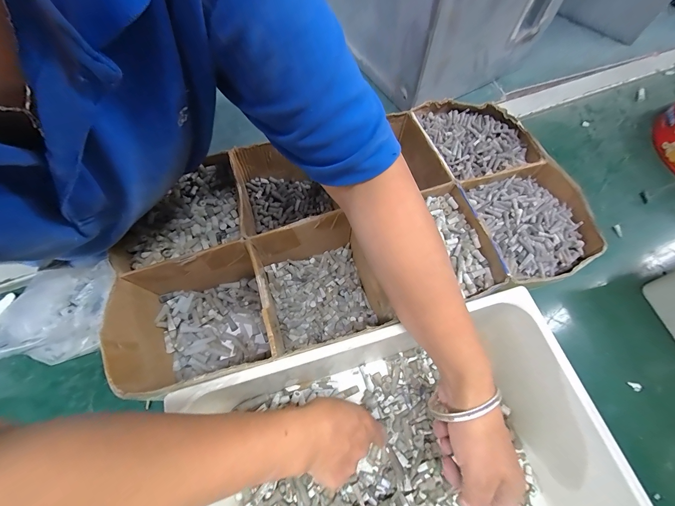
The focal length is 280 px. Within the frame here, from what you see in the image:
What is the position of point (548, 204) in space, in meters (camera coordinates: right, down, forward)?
(0.249, -0.057, 0.335)

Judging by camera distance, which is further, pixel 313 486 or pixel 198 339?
pixel 198 339

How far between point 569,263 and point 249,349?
1.261 feet

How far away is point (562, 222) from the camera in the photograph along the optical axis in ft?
1.07

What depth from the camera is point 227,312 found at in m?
0.37

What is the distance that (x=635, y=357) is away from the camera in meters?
0.37

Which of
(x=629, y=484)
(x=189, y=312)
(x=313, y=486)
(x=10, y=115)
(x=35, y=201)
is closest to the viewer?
(x=10, y=115)

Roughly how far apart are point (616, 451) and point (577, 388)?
0.05m

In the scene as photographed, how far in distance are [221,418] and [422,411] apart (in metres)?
0.23

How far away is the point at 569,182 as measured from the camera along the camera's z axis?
0.34m

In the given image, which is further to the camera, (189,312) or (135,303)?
(189,312)

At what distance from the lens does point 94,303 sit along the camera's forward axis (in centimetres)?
39.1

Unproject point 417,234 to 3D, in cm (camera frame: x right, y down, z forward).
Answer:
(6.2, -1.5, 22.1)

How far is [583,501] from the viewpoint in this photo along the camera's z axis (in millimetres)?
262

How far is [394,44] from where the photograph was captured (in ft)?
1.56

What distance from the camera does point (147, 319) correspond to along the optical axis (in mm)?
320

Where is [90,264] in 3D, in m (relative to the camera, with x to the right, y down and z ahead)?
(-0.339, 0.015, 0.389)

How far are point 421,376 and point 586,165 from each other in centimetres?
50.7

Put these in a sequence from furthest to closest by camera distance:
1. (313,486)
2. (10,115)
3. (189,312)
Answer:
(189,312), (313,486), (10,115)

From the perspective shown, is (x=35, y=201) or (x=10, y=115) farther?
(x=35, y=201)

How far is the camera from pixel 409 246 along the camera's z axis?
22.6cm

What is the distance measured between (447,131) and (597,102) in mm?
410

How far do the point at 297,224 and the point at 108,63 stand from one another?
0.19 meters
